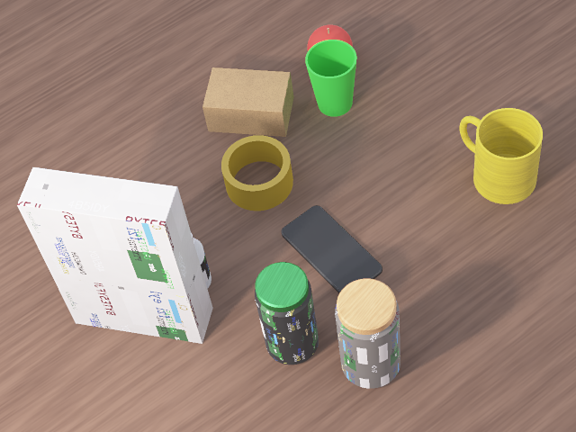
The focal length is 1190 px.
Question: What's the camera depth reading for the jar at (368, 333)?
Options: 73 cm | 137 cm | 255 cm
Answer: 137 cm

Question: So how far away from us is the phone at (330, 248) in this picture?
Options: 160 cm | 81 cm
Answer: 160 cm

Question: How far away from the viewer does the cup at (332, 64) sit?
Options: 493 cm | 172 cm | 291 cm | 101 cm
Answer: 172 cm

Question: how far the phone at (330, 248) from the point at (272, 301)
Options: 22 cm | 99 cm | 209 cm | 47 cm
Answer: 22 cm

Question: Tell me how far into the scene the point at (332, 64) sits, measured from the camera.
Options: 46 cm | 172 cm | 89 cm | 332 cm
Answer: 172 cm

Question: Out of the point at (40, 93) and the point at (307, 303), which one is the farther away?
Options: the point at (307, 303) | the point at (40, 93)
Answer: the point at (40, 93)

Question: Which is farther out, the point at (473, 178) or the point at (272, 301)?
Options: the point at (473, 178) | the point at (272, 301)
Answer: the point at (473, 178)

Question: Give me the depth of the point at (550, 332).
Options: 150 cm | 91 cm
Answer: 150 cm

